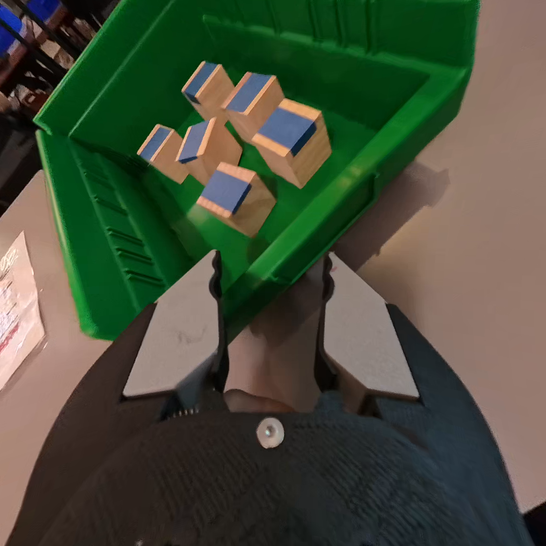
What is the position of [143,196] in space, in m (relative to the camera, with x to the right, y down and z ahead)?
(-0.147, -0.087, 0.261)

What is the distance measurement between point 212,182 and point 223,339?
145 mm

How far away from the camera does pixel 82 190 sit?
7.29 inches

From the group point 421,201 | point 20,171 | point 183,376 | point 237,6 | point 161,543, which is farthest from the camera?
point 20,171

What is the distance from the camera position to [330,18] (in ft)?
0.455

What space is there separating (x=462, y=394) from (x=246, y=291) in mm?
94

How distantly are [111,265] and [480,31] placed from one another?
306 millimetres

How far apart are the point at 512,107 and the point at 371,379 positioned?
7.80 inches

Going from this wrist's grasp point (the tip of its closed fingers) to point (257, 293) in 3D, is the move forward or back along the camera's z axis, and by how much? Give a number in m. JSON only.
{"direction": "back", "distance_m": 0.025}

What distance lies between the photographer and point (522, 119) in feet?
0.458

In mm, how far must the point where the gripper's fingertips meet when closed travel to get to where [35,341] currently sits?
371

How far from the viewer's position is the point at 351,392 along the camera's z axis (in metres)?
0.065

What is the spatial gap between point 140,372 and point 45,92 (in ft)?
14.473

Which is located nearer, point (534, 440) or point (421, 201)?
point (534, 440)

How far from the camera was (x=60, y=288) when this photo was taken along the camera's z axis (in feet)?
1.053

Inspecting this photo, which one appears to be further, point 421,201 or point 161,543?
point 421,201

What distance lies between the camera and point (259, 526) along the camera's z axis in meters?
0.038

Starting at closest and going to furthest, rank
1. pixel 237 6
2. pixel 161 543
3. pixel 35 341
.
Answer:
pixel 161 543 < pixel 237 6 < pixel 35 341

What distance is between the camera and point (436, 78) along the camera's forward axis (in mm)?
114

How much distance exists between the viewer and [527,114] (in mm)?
139

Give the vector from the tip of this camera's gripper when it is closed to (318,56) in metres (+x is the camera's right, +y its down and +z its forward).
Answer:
(0.033, -0.139, 0.010)

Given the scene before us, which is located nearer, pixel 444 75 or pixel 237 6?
pixel 444 75

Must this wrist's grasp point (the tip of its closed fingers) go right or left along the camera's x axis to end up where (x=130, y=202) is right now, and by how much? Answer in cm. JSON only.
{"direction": "left", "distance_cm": 13.7}

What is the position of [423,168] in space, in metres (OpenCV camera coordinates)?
(0.103, -0.071, 0.156)

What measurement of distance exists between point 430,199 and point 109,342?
0.319 metres

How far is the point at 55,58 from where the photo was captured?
123.04 inches

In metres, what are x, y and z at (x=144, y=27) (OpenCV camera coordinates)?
(-0.126, -0.240, 0.224)
